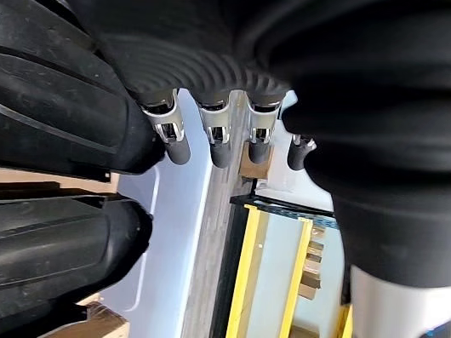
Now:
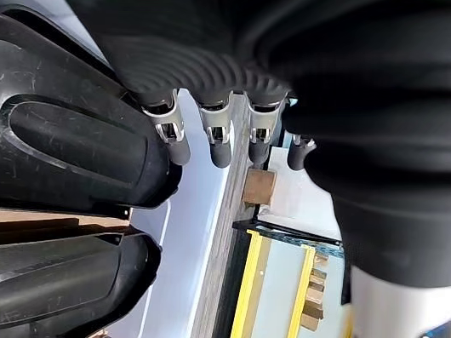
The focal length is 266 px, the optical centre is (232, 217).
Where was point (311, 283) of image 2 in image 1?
[308, 255]
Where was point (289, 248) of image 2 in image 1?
[287, 221]
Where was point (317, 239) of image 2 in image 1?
[315, 212]
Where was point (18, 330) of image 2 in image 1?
[7, 293]
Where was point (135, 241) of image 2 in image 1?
[124, 207]
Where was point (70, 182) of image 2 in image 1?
[45, 143]
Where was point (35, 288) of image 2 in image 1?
[20, 251]
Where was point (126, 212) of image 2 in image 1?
[107, 174]
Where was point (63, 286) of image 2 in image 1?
[50, 251]
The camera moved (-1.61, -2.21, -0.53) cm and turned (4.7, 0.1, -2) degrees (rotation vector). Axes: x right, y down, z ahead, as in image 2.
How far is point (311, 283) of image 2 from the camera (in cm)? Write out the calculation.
Match in image 1: (308, 255)
Lens distortion: small
With the camera's turn undone = (308, 255) rotated by (-4.7, -0.1, 2) degrees = (307, 280)
Disparity in x = 307 - 311 = -4 px, too small to triangulate
Depth by eye: about 121.0 cm
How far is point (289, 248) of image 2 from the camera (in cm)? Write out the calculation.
Match in image 1: (287, 221)
Lens distortion: small
With the camera's turn undone = (287, 221) rotated by (-4.7, -0.1, 2) degrees = (286, 245)
Disparity in x = 286 - 289 = -3 px, too small to triangulate
Depth by eye: about 127.8 cm
